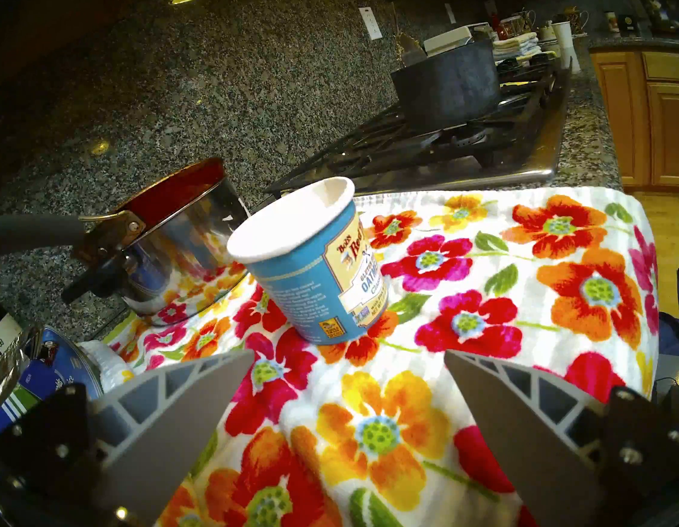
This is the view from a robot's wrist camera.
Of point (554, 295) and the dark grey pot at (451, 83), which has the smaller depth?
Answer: Point (554, 295) is in front.
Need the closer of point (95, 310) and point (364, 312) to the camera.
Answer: Point (364, 312), it seems.
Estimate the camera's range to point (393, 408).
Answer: It's 13.4 centimeters away.
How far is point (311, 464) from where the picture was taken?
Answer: About 12.1 centimeters.
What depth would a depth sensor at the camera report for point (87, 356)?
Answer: Roughly 27.9 centimeters from the viewpoint.
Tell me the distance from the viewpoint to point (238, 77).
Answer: Close to 60.3 centimeters.
